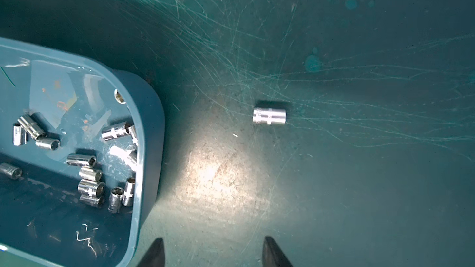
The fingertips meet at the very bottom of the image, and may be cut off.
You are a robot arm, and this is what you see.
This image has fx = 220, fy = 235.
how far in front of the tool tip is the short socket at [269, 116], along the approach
103 mm forward.
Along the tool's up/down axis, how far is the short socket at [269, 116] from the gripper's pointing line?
21 mm up.
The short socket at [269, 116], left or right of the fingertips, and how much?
Estimate: 44 mm right.
